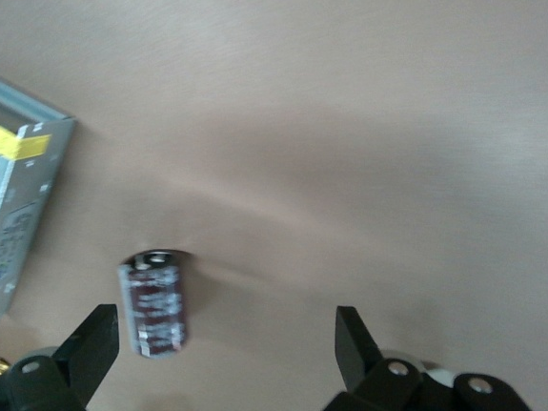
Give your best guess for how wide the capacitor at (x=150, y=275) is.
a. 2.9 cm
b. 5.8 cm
a

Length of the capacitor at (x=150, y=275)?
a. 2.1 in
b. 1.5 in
a

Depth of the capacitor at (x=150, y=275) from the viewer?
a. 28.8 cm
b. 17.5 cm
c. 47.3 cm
b

